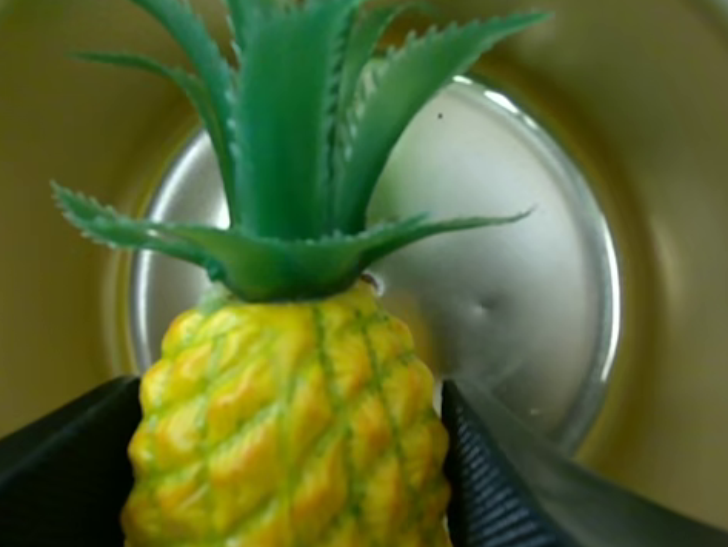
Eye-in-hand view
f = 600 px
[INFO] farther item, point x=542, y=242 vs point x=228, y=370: point x=542, y=242
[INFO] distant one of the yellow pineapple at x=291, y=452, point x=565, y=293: point x=565, y=293
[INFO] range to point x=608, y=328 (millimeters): 137
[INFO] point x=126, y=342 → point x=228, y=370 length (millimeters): 77
